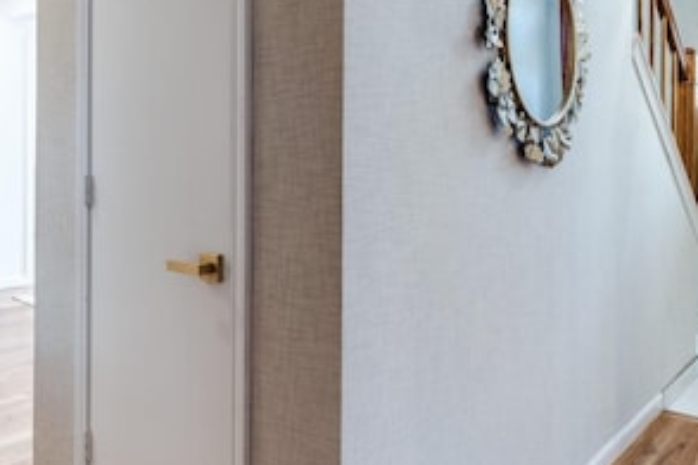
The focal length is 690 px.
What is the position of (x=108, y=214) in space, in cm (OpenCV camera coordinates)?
(-69, -5, 191)

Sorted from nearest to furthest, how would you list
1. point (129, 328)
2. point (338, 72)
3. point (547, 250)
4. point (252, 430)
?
point (338, 72)
point (252, 430)
point (129, 328)
point (547, 250)

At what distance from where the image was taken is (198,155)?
5.38ft

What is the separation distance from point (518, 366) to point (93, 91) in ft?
4.80

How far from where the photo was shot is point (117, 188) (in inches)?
73.7

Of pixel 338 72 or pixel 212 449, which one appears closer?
pixel 338 72

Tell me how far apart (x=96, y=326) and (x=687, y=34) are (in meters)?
4.36

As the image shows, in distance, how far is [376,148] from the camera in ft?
4.75

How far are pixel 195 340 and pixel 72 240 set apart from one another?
642 mm

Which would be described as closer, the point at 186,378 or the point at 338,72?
the point at 338,72

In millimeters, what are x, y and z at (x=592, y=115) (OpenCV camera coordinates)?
(842, -424, 2487)

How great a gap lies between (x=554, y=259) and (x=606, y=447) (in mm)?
927

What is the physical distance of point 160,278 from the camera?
1.78 meters

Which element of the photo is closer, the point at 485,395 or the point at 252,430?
the point at 252,430

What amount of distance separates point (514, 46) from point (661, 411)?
85.9 inches

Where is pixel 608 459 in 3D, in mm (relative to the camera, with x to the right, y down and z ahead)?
(947, 823, 2804)

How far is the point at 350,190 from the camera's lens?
1388 millimetres

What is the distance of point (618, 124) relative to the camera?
8.97 feet

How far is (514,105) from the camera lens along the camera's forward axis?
6.36 feet

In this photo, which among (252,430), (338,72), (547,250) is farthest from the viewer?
(547,250)

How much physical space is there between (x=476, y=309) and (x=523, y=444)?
21.4 inches

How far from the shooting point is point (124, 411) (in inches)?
75.7

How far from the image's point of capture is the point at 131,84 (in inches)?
70.9
